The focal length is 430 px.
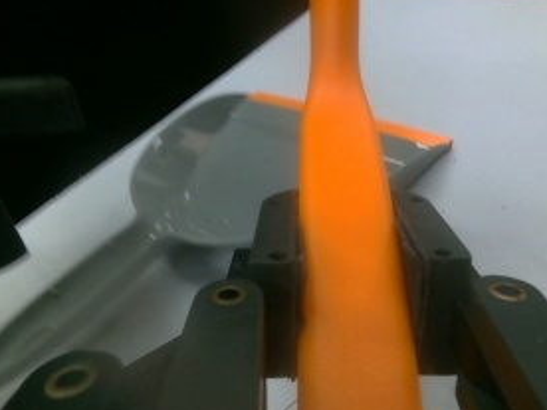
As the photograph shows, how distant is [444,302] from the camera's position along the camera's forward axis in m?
0.073

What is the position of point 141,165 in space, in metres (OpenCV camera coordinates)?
(-0.083, -0.025, 0.279)

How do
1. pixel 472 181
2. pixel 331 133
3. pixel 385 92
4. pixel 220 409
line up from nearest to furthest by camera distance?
pixel 220 409, pixel 331 133, pixel 472 181, pixel 385 92

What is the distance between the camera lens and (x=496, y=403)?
61 mm

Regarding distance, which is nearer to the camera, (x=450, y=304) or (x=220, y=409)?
(x=220, y=409)

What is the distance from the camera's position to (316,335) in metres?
0.076

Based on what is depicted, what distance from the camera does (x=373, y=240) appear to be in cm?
8.4

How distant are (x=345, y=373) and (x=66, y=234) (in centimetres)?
29.3

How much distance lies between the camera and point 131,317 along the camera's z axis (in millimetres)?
238

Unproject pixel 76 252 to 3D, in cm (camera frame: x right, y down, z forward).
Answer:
(-13.1, 3.2, 29.8)

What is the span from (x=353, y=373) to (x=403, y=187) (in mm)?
173

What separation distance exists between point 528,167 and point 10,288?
1.067 ft

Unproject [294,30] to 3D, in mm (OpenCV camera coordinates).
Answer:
(22, -179, 437)

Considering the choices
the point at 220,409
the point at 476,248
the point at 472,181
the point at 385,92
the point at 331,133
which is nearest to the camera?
the point at 220,409

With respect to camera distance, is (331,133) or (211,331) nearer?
(211,331)

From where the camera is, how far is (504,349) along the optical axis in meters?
0.055

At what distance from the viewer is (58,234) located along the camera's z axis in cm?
32.0

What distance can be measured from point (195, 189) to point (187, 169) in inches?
0.80

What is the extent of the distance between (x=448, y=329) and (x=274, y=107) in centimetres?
27.2

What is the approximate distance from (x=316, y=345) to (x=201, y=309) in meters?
0.021

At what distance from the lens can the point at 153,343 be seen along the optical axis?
0.221 metres

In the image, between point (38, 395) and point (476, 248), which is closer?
point (38, 395)

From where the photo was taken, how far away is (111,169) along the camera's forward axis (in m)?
0.359
